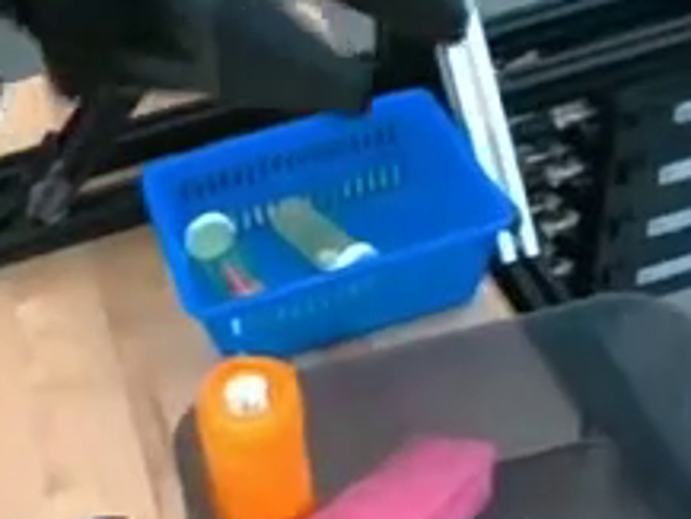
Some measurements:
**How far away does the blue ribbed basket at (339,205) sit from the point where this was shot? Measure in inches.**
20.3

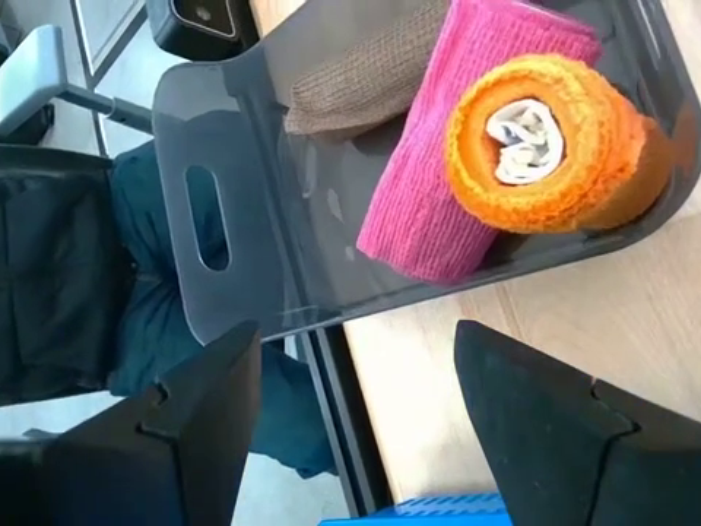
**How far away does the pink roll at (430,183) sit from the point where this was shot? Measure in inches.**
6.5

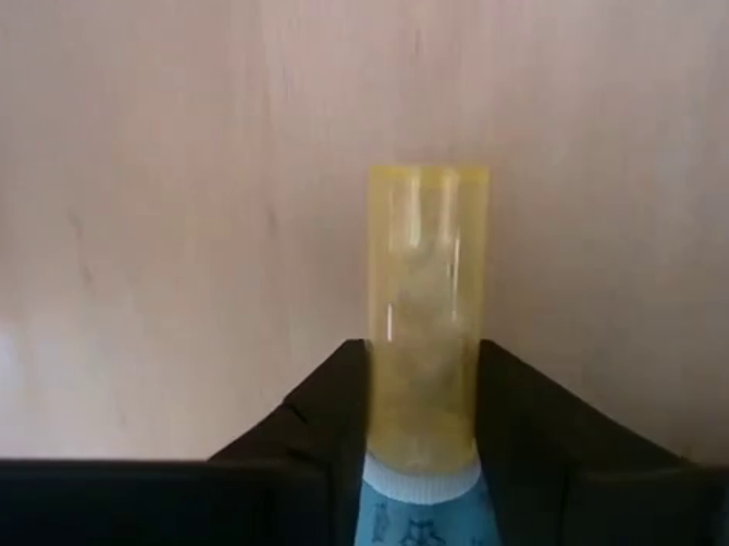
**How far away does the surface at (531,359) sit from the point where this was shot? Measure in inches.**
5.1

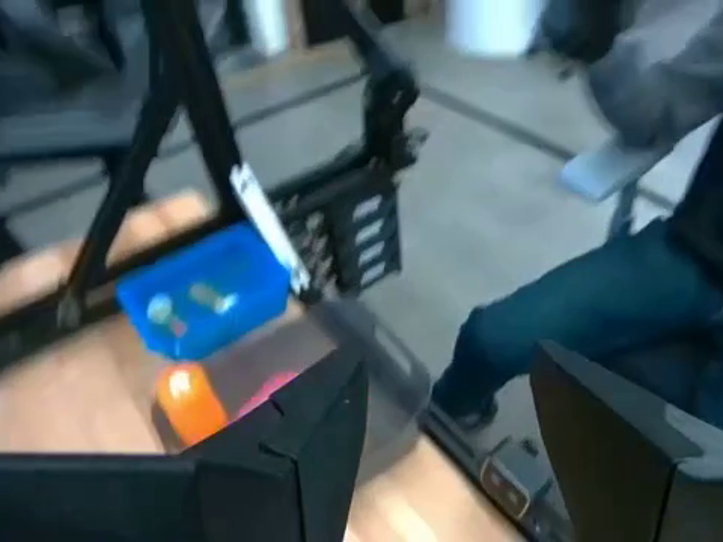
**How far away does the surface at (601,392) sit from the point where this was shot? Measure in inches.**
3.0

